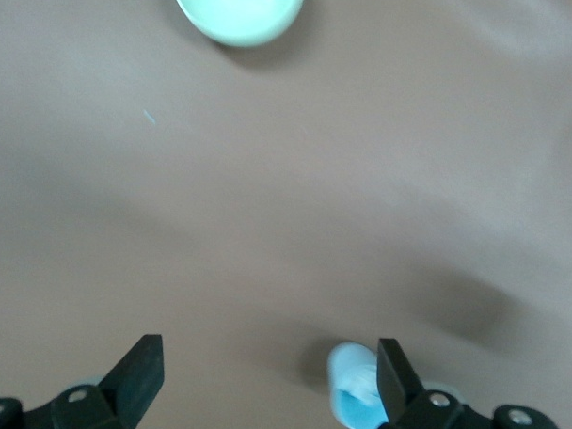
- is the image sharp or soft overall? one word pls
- Soft
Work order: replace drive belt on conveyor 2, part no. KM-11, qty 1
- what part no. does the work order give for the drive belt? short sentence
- The drive belt's part number is KM-11.
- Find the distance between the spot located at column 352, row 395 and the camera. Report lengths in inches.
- 15.5 inches.
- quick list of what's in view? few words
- mint-green rounded object, light blue object, black gripper fingers, plain greyish surface
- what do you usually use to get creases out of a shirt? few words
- a clothes iron or steamer
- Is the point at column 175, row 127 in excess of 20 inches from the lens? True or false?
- False.
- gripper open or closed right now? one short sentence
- The gripper is open, with its two fingers well apart.
